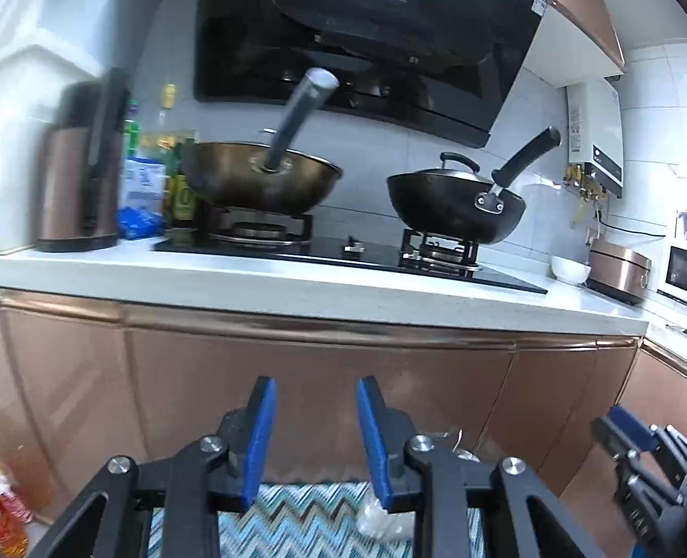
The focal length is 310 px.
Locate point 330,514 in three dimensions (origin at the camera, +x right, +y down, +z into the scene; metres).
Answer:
(-0.011, 0.346, 0.366)

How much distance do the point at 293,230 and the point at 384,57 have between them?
53.0 cm

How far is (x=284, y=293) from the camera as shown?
0.336 meters

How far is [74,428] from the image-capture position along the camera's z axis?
12.68 inches

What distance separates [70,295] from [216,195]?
312 mm

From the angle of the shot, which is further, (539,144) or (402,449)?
(539,144)

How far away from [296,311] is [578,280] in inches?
44.63

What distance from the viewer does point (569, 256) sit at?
44.88 inches

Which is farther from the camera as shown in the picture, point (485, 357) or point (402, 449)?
point (485, 357)

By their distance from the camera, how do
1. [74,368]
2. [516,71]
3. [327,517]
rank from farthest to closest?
[516,71] → [327,517] → [74,368]

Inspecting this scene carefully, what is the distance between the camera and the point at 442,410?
436 mm

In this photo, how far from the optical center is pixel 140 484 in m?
0.056

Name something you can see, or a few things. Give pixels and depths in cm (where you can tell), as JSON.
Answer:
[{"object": "cloth", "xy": [310, 535], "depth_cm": 32.4}, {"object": "glass cup", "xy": [380, 518]}, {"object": "white counter", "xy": [270, 285], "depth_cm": 33.1}, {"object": "black wok", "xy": [452, 203], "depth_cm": 54.7}, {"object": "copper kettle", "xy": [76, 173], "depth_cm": 29.3}, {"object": "bronze wok", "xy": [259, 176], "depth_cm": 47.0}]

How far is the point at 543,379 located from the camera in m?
0.479

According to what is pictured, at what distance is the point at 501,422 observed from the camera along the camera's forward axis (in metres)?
0.482

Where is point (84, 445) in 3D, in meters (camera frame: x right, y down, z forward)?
(-0.431, 0.273, 0.332)

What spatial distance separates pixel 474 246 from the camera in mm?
741

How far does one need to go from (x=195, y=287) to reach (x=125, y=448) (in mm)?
313
